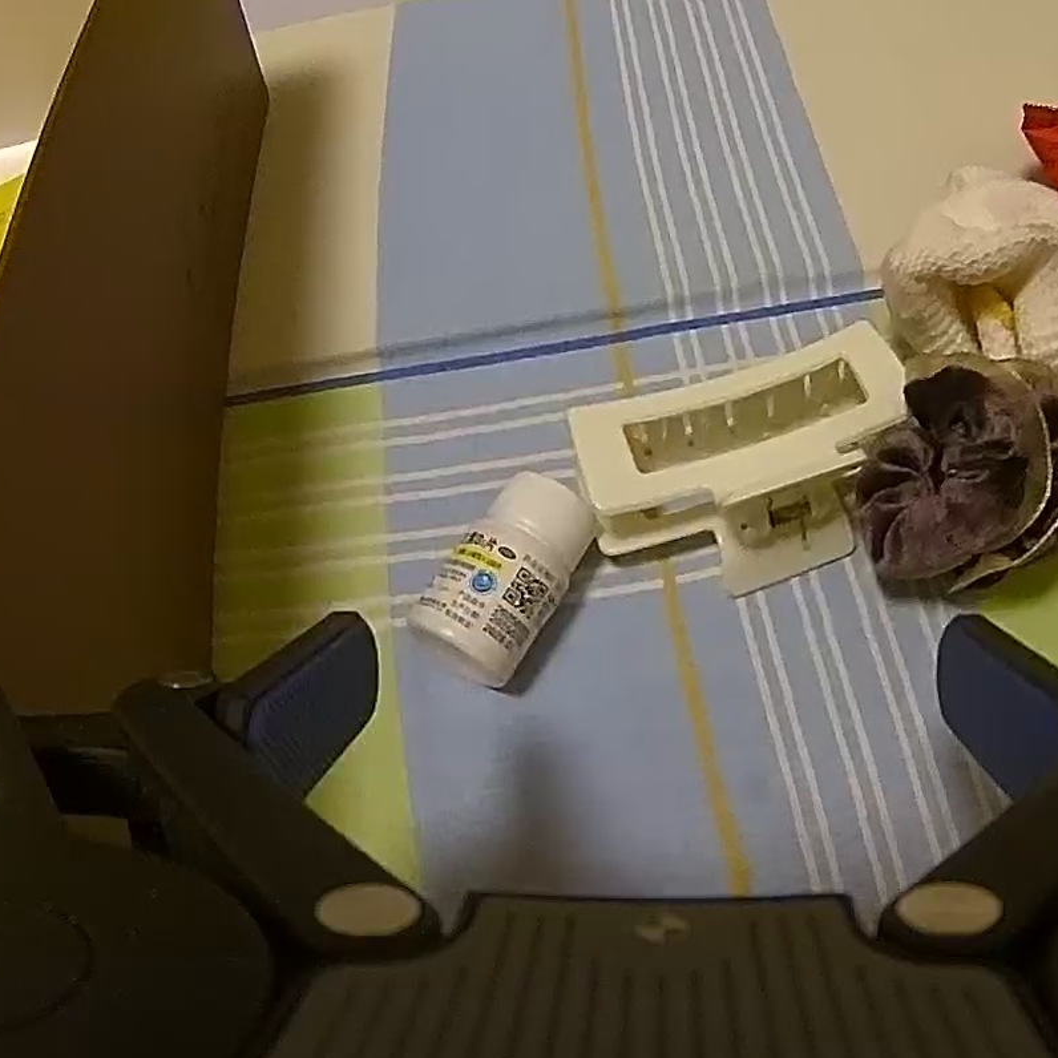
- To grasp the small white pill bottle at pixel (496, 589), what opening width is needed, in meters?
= 0.026
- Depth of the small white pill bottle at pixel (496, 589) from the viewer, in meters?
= 0.212
